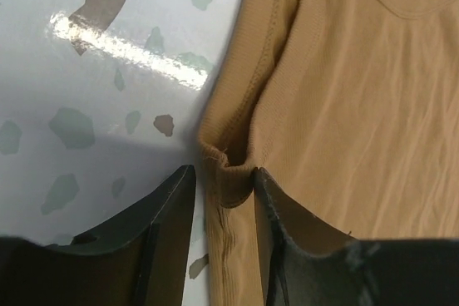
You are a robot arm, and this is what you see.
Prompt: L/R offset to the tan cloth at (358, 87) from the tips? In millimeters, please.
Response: About 88 mm right, I think.

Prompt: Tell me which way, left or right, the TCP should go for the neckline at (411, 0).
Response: Should be right.

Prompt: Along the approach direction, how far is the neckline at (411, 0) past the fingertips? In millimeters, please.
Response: Looks like 138 mm.

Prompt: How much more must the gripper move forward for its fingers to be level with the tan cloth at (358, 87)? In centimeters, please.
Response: Approx. 8.0 cm.

